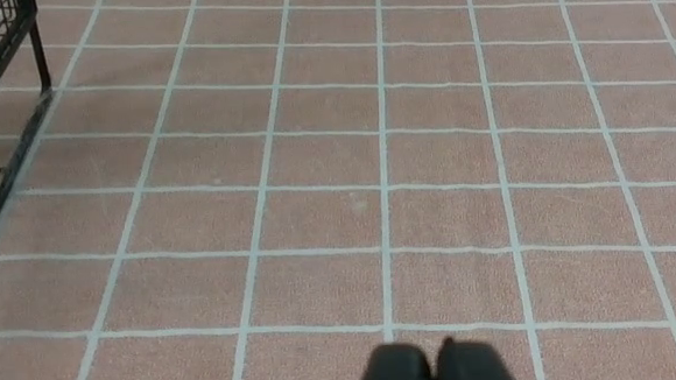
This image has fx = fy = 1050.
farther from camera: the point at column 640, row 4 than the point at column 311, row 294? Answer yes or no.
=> Yes.
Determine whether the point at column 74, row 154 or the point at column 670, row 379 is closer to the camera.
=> point at column 670, row 379
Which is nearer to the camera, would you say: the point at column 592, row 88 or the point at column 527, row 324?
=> point at column 527, row 324
